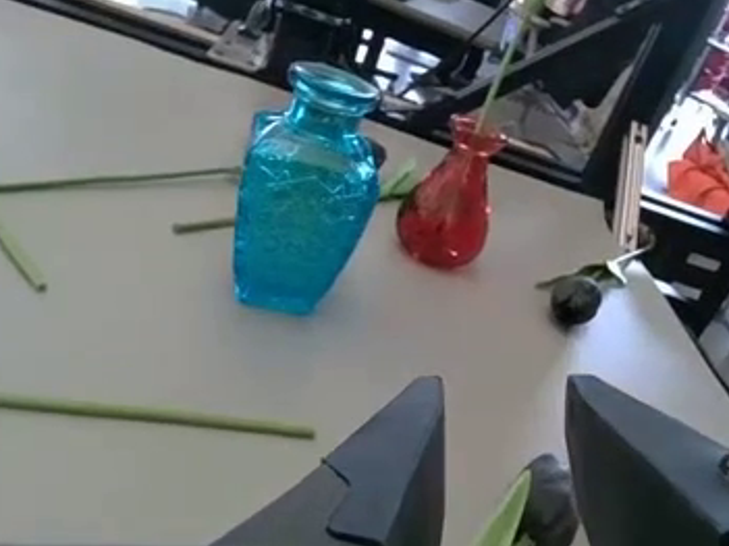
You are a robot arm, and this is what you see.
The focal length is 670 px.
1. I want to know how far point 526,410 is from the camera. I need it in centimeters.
Around 37.3cm.
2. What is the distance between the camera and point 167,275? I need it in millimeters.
Around 382mm.
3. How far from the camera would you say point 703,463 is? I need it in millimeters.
Around 69mm.
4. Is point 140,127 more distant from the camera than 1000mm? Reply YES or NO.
NO.
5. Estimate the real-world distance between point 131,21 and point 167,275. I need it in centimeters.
Around 48.0cm.
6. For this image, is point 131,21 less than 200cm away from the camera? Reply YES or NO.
YES.
